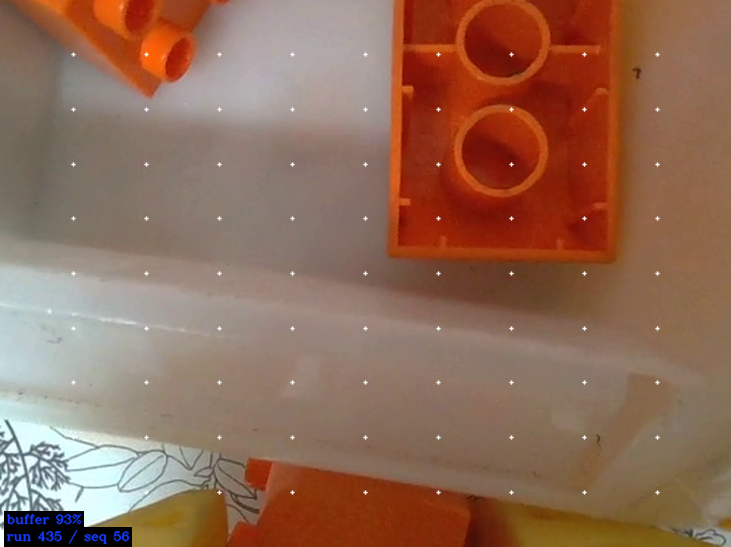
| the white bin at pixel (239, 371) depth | 6.5 cm |
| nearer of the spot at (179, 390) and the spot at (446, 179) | the spot at (179, 390) |
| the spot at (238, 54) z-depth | 10.7 cm |
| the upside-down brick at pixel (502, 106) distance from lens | 8.2 cm |
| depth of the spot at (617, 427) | 6.1 cm |
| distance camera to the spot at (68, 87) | 10.8 cm |
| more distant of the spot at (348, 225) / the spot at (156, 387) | the spot at (348, 225) |
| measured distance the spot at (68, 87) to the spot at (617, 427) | 10.9 cm |
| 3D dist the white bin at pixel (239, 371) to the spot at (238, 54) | 6.8 cm |
